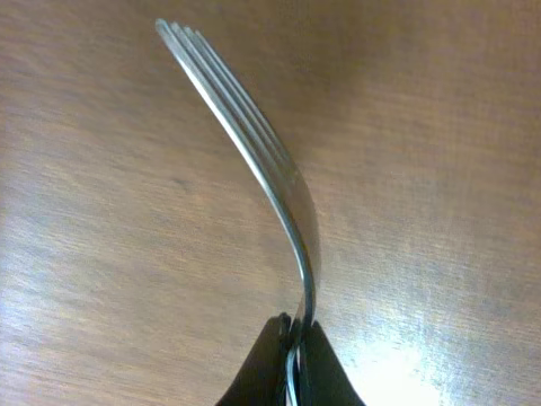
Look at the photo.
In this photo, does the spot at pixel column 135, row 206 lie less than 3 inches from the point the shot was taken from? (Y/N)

N.

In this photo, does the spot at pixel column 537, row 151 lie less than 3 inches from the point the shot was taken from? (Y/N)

N.

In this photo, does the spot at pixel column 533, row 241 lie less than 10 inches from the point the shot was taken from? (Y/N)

Y.

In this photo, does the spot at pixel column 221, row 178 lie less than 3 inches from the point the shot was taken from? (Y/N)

N.

